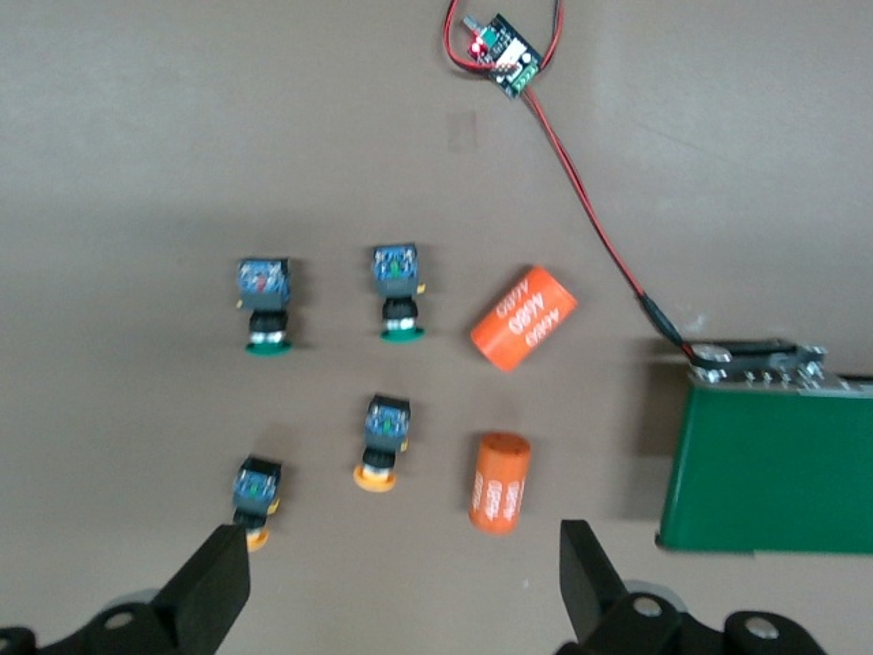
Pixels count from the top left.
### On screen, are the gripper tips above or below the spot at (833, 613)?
above

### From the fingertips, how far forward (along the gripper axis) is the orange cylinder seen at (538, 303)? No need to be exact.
25 centimetres

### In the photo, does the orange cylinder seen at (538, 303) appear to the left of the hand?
no

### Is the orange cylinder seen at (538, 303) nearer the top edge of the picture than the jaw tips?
yes

